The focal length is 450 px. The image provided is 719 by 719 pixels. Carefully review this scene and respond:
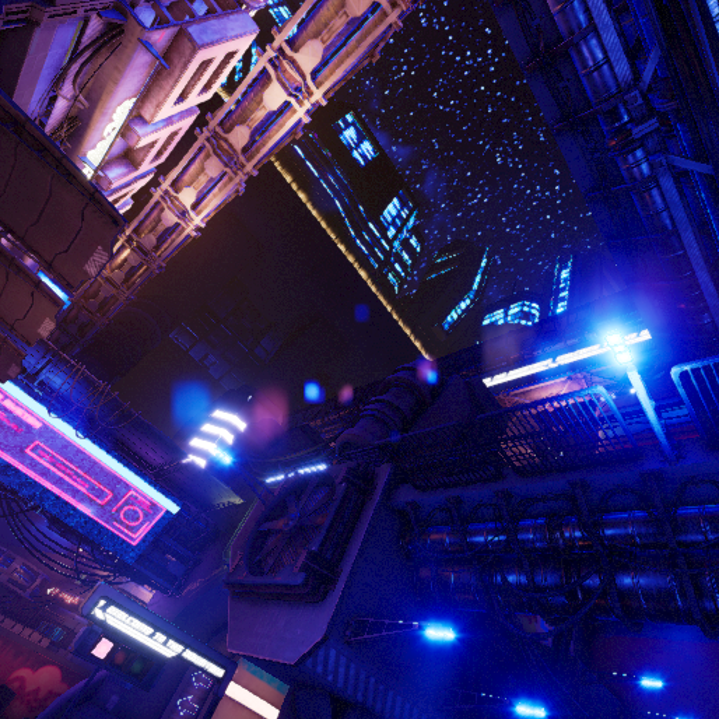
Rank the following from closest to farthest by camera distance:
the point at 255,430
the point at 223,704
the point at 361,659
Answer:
1. the point at 361,659
2. the point at 223,704
3. the point at 255,430

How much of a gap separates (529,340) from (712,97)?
45848 millimetres

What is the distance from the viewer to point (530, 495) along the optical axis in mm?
11111

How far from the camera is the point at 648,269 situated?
1269cm

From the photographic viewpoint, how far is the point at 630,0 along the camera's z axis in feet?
25.2

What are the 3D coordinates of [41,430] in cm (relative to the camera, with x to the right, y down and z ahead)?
(-1721, 395, 2503)

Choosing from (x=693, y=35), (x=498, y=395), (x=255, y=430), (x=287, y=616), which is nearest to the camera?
(x=693, y=35)

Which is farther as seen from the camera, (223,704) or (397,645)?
(223,704)

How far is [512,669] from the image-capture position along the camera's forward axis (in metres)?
16.7

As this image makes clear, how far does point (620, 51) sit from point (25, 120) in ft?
37.1

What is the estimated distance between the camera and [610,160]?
11.4 m

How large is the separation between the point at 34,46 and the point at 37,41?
18 cm

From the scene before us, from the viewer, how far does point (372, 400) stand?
24.2 m

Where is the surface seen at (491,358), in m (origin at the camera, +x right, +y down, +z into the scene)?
(15.72, 0.10, 52.15)

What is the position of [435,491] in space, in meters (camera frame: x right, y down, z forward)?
(2.25, 3.90, 12.77)

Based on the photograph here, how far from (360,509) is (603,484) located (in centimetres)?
693

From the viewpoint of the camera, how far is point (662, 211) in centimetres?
1083

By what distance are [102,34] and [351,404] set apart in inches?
2278

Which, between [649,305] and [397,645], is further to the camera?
[649,305]

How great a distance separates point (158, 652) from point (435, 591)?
27.5 feet

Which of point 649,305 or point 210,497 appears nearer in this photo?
point 649,305

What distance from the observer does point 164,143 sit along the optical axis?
18.8 metres

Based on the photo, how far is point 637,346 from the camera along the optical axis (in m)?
38.0
